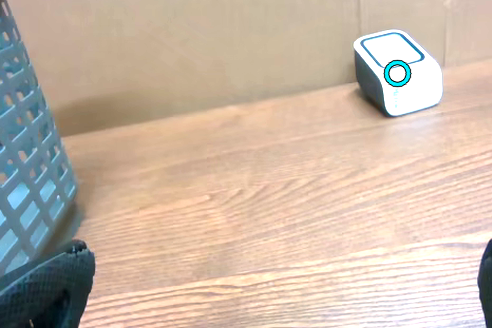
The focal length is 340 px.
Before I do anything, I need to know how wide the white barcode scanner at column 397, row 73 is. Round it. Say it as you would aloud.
five inches
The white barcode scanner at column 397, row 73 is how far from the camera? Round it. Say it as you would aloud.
eighteen inches
